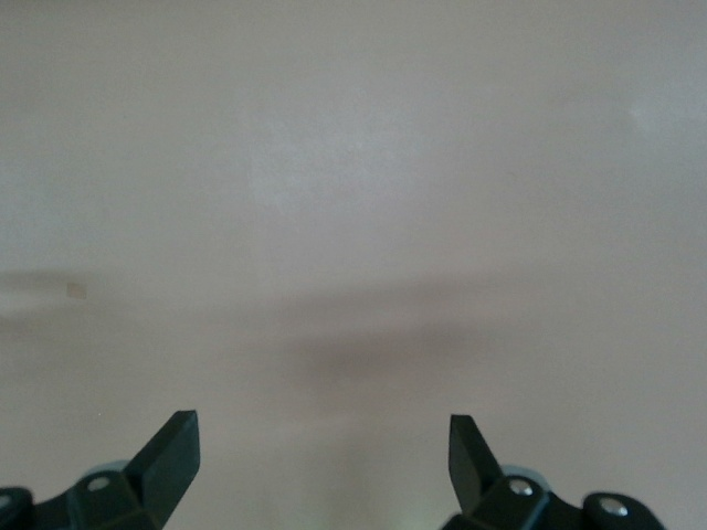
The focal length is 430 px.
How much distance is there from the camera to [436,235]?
619 mm

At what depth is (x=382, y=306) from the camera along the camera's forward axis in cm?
63.1

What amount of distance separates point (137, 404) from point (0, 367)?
0.212 m

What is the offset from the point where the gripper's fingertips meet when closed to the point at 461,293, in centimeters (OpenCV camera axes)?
(16.5, -2.1, 46.6)

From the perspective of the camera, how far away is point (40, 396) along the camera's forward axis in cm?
64.7

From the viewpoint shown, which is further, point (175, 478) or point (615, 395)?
point (615, 395)

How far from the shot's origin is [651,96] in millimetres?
595

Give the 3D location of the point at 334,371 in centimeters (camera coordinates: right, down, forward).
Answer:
(-3.3, 15.8, 64.3)

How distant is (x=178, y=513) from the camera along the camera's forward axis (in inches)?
26.42

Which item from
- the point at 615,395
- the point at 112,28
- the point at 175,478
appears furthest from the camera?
the point at 615,395

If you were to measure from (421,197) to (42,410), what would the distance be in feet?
2.163

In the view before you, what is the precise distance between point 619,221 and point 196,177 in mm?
614

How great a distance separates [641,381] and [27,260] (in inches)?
36.93

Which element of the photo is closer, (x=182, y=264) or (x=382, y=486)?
(x=182, y=264)

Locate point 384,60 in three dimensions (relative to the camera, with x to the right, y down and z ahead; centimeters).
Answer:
(4.0, -28.6, 58.8)

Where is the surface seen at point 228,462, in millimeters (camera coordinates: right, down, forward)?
(-199, 304, 661)

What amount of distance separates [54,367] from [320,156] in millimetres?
512

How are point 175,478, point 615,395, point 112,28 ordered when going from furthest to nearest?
point 615,395, point 112,28, point 175,478

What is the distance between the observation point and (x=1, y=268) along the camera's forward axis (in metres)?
0.623

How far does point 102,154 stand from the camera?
1.979 feet

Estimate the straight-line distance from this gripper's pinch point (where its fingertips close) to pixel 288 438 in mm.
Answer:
542

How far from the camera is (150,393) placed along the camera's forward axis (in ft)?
2.123

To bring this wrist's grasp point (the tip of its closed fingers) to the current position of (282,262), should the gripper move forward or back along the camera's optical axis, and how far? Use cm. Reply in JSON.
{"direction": "forward", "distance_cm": 45.9}

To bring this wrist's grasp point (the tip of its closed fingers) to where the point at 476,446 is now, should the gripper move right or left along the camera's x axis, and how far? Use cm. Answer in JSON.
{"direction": "right", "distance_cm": 4.5}

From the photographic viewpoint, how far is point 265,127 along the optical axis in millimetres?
599

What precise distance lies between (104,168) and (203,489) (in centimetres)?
51.0

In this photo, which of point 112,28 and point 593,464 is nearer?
point 112,28
